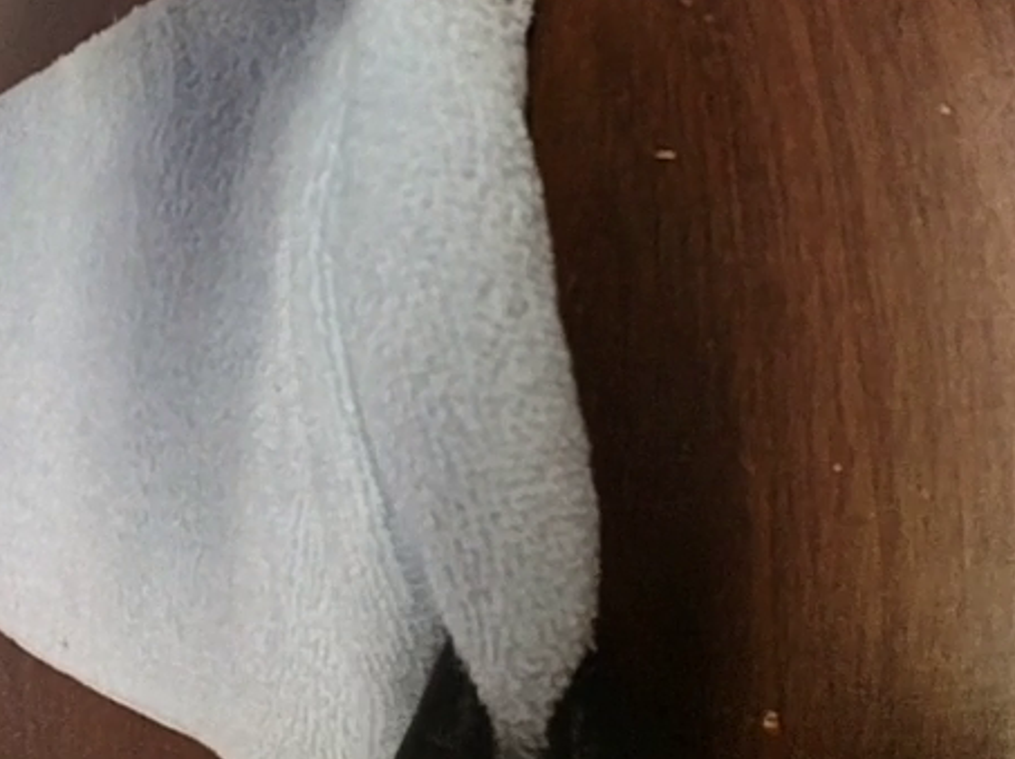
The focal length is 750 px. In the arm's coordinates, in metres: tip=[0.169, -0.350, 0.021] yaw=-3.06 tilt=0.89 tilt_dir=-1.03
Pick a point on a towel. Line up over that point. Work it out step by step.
Towel: at (229, 430)
Spot straight below the gripper: (555, 656)
Offset right in the image ~ -0.061 m
Offset up in the image ~ 0.035 m
Image right, in the arm's axes = (cos(yaw), sin(yaw)) = (cos(-3.06), sin(-3.06)) = (-0.997, -0.082)
Image up, in the arm's axes = (-sin(yaw), cos(yaw)) = (0.082, -0.997)
Move = offset right * image right + offset up * image up = -0.061 * (-0.997, -0.082) + 0.035 * (0.082, -0.997) = (0.064, -0.030) m
New position = tip + move = (0.169, -0.350) + (0.064, -0.030) = (0.233, -0.380) m
Distance to move = sqrt(0.064**2 + (-0.030)**2) = 0.071 m
Lined up already (within 0.02 m)? 0.071 >= 0.02, so no
